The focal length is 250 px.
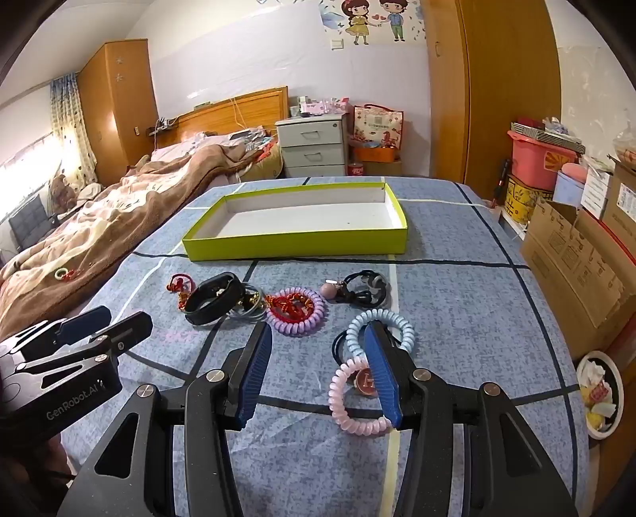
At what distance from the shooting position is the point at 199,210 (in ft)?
1.46

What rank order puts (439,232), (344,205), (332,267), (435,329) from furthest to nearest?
1. (344,205)
2. (439,232)
3. (332,267)
4. (435,329)

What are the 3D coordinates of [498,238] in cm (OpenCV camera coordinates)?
(25.1, -4.0, 26.8)

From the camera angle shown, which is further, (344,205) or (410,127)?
(410,127)

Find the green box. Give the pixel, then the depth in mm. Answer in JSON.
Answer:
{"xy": [297, 244], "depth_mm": 269}

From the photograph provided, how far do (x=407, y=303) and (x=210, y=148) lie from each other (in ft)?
3.93

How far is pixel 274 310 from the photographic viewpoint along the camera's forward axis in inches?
8.24

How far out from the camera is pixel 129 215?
0.67 metres

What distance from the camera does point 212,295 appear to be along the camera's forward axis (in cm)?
24.1

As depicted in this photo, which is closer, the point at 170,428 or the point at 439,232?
the point at 170,428

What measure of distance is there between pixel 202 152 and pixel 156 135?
59.30 inches

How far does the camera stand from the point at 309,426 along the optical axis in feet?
0.44

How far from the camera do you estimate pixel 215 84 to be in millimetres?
1550

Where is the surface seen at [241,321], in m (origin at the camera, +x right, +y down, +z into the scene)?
(-0.068, 0.049, 0.212)

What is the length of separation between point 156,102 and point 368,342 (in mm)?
2888

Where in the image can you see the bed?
(99, 230)

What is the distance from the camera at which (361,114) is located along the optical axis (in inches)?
55.76

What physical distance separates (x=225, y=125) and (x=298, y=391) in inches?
82.79

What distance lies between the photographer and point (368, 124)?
4.726ft
